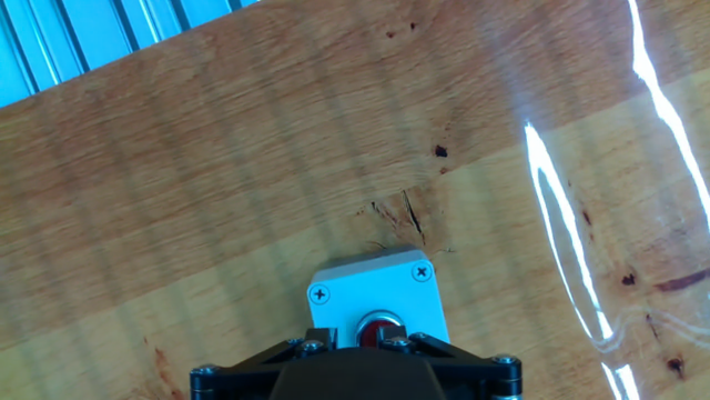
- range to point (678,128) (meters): 0.363
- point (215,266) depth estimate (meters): 0.372
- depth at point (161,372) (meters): 0.376
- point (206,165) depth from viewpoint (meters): 0.368
